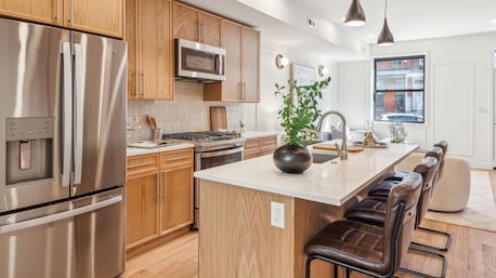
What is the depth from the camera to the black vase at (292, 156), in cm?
189.6
